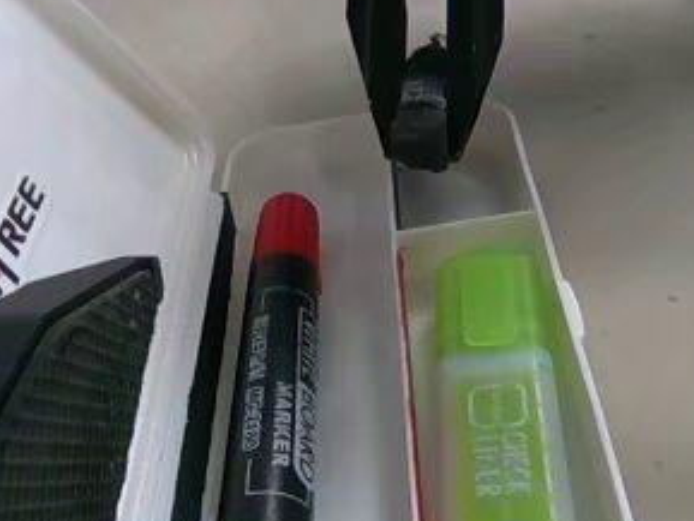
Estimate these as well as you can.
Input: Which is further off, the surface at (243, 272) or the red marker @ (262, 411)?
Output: surface at (243, 272)
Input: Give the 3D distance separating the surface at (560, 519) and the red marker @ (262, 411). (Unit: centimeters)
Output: 6.5
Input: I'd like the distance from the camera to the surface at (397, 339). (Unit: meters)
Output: 0.230
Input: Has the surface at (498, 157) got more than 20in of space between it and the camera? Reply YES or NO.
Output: NO
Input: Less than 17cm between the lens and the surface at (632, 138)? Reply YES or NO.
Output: NO
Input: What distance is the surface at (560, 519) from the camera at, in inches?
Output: 6.8
